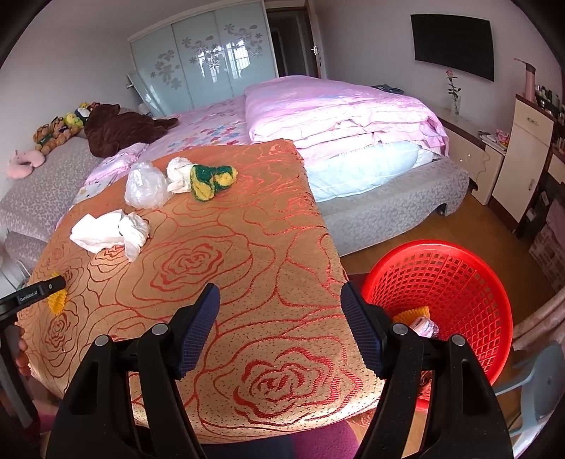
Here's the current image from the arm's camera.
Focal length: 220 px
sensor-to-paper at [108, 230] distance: 21.1 centimeters.
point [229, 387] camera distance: 11.8 centimeters.
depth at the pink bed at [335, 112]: 64.6 centimeters.
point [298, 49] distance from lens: 273.8 centimeters.
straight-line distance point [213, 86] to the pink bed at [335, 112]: 320.6 centimeters.
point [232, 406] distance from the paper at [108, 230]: 24.2 centimeters.
